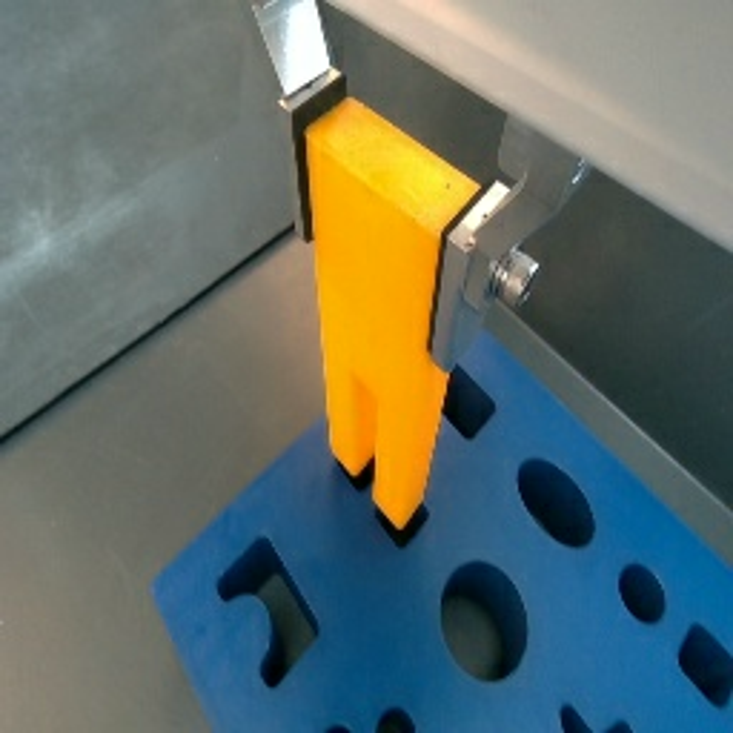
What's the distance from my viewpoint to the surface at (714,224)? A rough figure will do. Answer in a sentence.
It's roughly 6 centimeters from the lens.
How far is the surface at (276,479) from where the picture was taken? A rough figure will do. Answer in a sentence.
It's roughly 25 centimeters from the lens.
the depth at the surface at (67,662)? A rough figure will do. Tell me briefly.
Approximately 25 centimeters.
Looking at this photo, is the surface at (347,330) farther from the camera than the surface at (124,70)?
No
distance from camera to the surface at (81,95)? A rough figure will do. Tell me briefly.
Roughly 34 centimeters.
